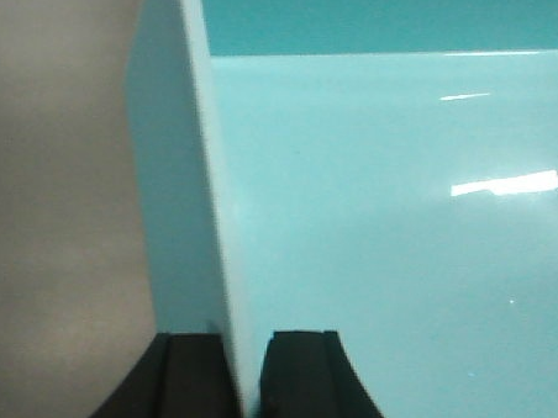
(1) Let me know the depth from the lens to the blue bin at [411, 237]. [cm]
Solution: 22.9
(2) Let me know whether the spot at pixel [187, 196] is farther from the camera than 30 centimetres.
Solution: No.
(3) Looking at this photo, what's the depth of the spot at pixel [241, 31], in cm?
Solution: 20.5
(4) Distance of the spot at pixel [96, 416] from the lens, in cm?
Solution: 8.1
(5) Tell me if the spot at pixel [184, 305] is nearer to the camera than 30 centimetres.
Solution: Yes.
